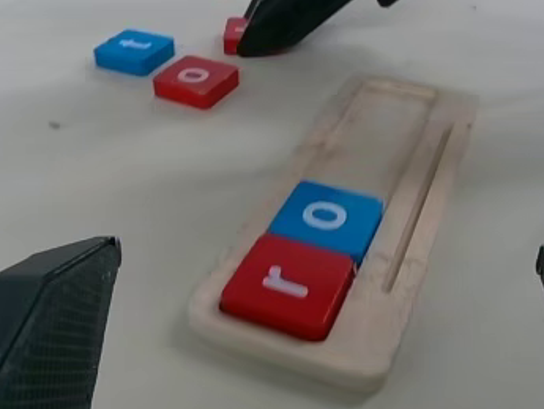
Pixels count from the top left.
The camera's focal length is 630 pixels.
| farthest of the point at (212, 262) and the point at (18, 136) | point at (18, 136) |
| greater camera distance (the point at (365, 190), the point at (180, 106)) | point at (180, 106) |
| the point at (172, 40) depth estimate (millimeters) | 327 |
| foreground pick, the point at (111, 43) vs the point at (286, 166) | point at (286, 166) |
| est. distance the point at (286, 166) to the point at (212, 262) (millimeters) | 63 |
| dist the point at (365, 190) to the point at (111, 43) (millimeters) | 172 |
